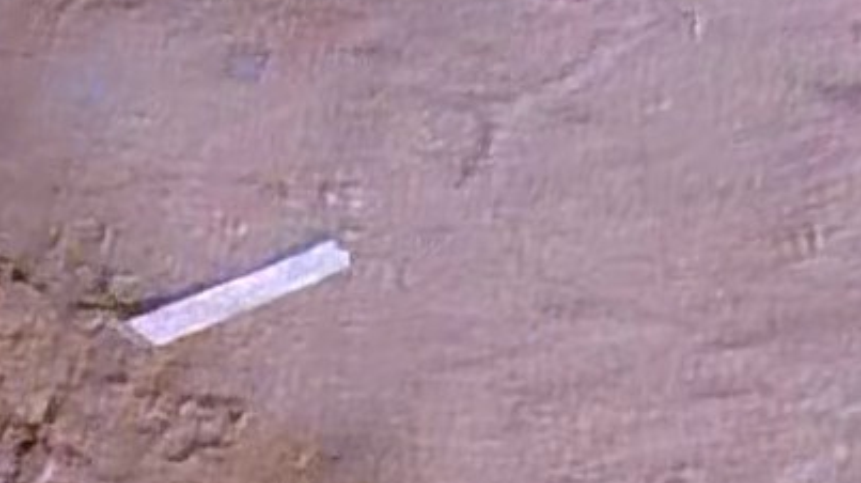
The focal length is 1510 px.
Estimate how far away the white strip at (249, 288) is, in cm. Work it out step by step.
Edge pixels: (131, 338), (349, 254)
Real size ≈ 7.9 cm
Apparent size = √((349 - 131)² + (338 - 254)²) = 234 px
Distance = focal length · real size / apparent size = 1510 · 7.9 / 234 = 51.0 cm
